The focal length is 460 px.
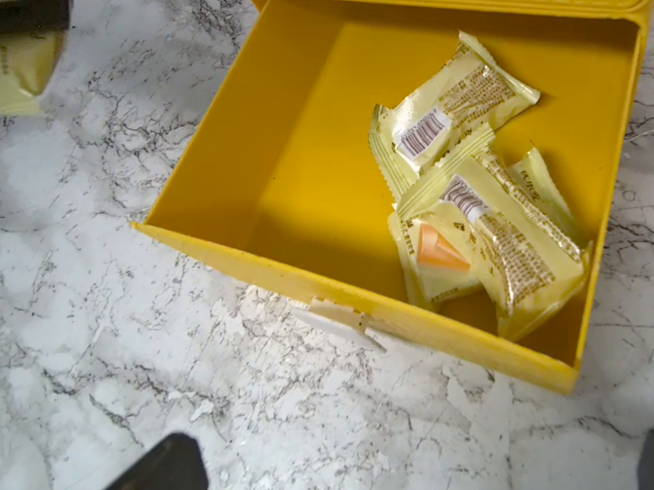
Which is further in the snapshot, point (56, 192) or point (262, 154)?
point (56, 192)

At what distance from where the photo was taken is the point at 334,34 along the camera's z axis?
0.972 feet

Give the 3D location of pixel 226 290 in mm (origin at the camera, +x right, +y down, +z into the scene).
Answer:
(-52, 22, 275)

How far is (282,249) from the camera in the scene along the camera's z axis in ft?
0.870

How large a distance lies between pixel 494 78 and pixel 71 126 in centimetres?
34.2

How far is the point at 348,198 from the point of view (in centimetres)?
25.8

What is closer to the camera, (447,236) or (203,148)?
(447,236)

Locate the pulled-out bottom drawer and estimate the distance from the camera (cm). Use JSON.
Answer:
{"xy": [219, 141], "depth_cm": 24.6}

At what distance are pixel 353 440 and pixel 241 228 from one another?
123 millimetres

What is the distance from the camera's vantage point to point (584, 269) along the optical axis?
0.503 ft

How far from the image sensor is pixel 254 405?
9.43 inches

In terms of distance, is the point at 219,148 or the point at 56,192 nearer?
the point at 219,148

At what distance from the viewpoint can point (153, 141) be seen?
0.358m

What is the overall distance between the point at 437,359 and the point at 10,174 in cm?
36.8

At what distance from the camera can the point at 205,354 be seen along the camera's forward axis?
264 mm

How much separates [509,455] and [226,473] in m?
0.127

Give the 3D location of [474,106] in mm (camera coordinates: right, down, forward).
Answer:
(73, -65, 216)

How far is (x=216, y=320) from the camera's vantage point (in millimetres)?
269
